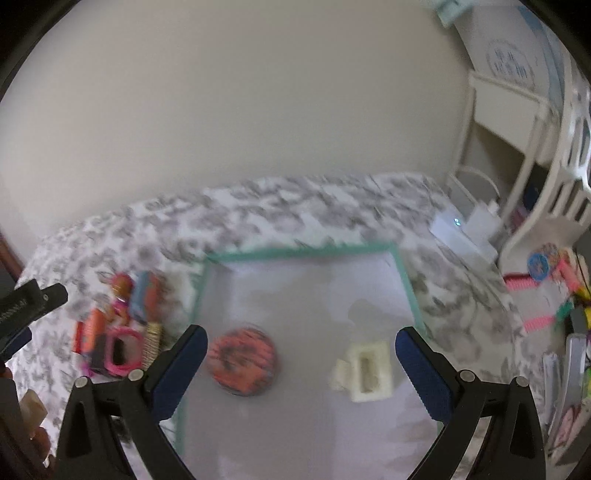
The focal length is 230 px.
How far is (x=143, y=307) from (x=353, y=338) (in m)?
0.236

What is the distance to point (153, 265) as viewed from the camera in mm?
294

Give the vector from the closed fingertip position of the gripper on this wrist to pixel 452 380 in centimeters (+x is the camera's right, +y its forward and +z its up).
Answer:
(5.4, -6.9, -0.7)

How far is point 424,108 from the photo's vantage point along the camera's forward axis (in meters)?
0.337

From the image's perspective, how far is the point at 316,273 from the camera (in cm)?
26.9

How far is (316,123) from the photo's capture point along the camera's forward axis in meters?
0.371

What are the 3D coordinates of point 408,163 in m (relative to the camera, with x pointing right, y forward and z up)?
(0.242, 0.432, 0.215)

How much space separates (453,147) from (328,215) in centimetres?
37.7

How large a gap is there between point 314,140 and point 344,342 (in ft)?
1.190

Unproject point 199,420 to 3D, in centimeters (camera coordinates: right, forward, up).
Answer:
(-9.6, 16.1, -15.3)

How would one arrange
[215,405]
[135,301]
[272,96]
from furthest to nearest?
[272,96] → [135,301] → [215,405]

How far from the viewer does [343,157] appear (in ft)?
1.385

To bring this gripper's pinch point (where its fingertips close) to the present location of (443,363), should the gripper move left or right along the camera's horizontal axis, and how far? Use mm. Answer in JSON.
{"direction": "right", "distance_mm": 56}

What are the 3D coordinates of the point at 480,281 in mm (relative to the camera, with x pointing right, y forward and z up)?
(257, 246, -29)

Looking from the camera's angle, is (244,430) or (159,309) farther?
(159,309)

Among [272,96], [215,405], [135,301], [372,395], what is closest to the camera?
[372,395]

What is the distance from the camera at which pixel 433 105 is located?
0.330m

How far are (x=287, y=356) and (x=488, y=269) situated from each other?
314 mm

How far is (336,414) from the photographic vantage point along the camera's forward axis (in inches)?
6.55

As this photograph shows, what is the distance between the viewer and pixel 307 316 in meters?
0.234

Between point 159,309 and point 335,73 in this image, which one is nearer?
point 159,309

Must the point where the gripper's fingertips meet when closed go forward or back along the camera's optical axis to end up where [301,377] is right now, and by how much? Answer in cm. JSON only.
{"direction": "forward", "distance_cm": 6.2}

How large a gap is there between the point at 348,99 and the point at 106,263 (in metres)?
0.532

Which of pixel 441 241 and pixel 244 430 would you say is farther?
pixel 441 241

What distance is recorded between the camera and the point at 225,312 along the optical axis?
0.787ft

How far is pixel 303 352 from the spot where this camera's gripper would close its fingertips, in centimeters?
9.5

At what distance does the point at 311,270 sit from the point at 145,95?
18.20 inches
